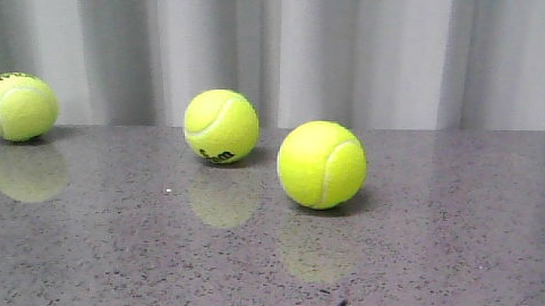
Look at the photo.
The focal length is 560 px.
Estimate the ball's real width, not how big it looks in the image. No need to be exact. Roughly 7 cm.
